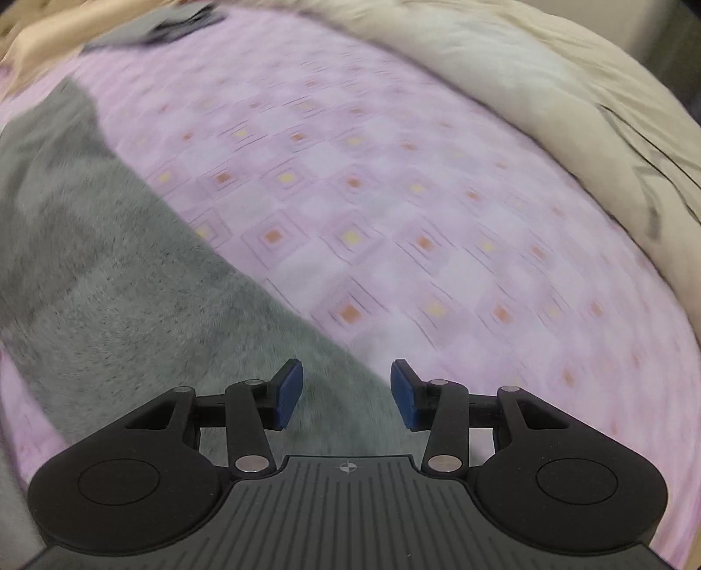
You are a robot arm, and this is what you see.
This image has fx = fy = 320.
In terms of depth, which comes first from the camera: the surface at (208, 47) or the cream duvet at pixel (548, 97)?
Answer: cream duvet at pixel (548, 97)
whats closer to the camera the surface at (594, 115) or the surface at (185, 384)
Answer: surface at (185, 384)
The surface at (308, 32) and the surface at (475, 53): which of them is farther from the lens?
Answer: surface at (308, 32)
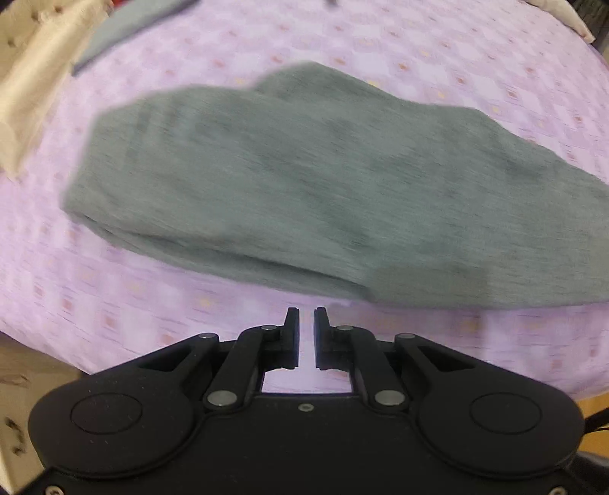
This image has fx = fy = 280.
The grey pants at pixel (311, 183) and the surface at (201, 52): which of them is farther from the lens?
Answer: surface at (201, 52)
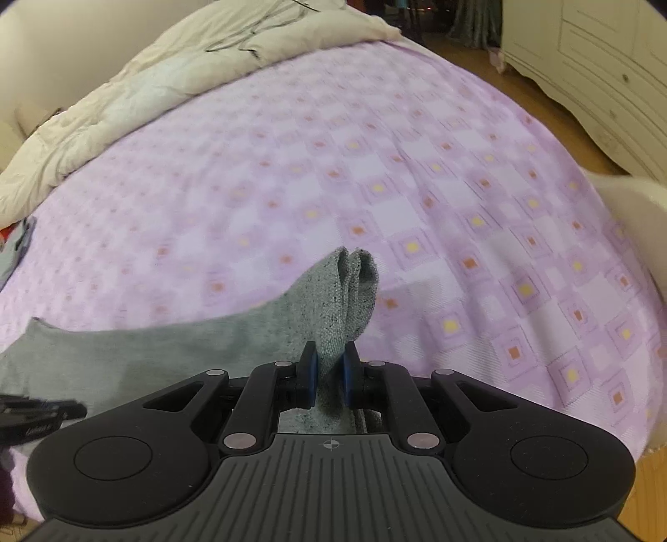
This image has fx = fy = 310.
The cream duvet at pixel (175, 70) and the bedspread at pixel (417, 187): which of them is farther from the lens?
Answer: cream duvet
